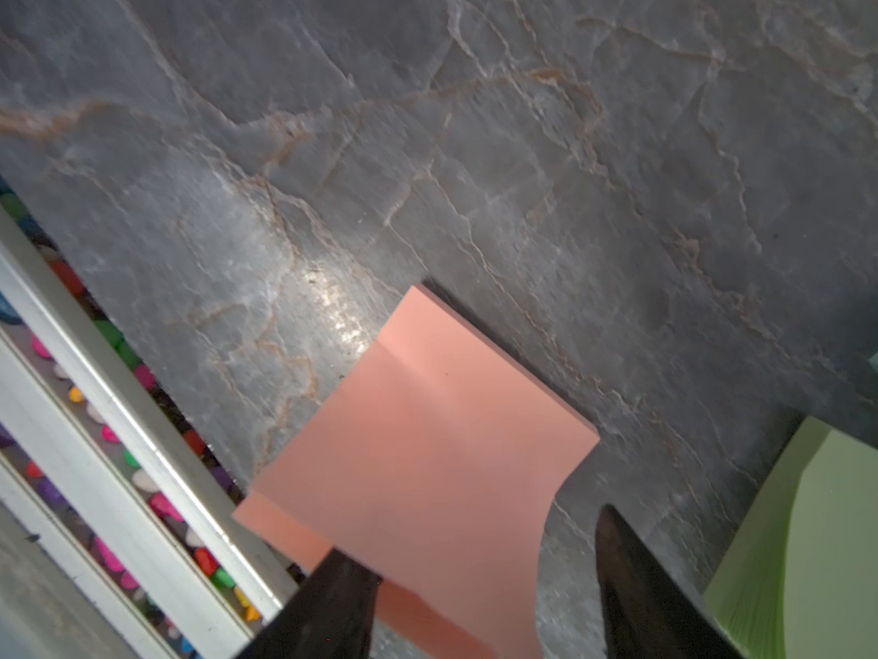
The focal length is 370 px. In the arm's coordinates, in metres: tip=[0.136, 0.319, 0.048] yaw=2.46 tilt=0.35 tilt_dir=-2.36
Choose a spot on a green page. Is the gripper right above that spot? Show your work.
Green page: at (858, 545)
Going straight down, the gripper lands at: (484, 460)
Offset right in the image: about 0.130 m
Offset up in the image: about -0.026 m
Image right, in the arm's axes = (cos(yaw), sin(yaw)) = (cos(2.46), sin(2.46)) = (-0.777, 0.630)
Image up, in the arm's axes = (-sin(yaw), cos(yaw)) = (-0.630, -0.777)
Move = offset right * image right + offset up * image up = 0.130 * (-0.777, 0.630) + (-0.026) * (-0.630, -0.777) = (-0.085, 0.102) m
New position = tip + move = (0.136, 0.319) + (-0.085, 0.102) = (0.051, 0.421) m
Distance to move = sqrt((-0.085)^2 + 0.102^2) = 0.133 m
Lined up (within 0.02 m)? 0.133 >= 0.02, so no
